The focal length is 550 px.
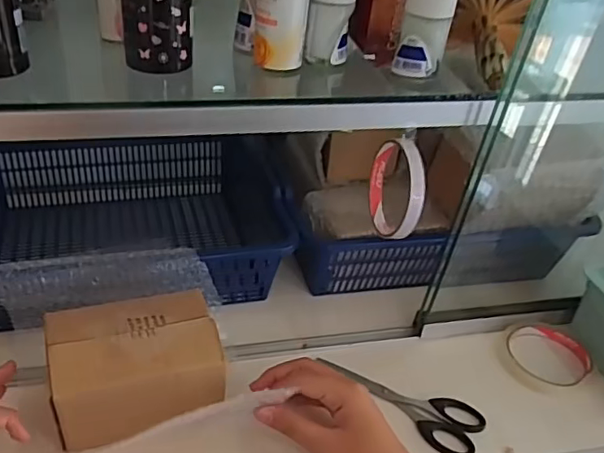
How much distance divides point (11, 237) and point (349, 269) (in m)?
0.400

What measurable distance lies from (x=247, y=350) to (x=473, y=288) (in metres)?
0.288

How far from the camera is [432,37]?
17.61 inches

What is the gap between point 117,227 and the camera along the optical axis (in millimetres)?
675

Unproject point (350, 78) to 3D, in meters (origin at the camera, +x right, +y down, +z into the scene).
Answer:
(0.042, -0.132, 0.514)

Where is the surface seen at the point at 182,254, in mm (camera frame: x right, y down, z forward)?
(-112, 27, 504)

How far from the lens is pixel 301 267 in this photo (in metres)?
0.626

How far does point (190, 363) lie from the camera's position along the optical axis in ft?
1.303

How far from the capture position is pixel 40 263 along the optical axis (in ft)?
1.521

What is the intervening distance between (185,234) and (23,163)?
22.6 cm

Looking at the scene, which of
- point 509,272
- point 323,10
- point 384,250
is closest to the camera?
point 323,10

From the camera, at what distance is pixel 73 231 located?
656 mm

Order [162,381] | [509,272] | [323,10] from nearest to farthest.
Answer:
[162,381], [323,10], [509,272]

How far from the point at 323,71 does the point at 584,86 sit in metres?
2.012

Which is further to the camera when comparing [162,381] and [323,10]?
[323,10]

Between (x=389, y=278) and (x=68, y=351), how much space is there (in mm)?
332

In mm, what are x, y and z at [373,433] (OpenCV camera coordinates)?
(52, 153, 405)

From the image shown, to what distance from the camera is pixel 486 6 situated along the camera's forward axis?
54.0 centimetres

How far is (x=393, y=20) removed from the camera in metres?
0.463

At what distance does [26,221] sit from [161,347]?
1.176 feet

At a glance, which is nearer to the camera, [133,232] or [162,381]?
[162,381]

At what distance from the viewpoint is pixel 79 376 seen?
38.0 centimetres

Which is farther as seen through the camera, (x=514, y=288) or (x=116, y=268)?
(x=514, y=288)
